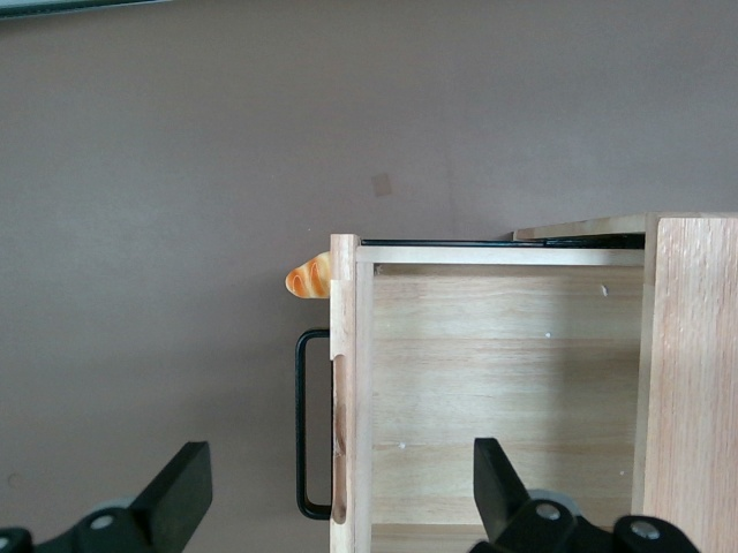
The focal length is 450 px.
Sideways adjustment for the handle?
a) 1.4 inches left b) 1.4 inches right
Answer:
a
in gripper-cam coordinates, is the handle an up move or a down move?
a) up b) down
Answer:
b
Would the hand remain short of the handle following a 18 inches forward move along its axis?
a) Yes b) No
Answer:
b
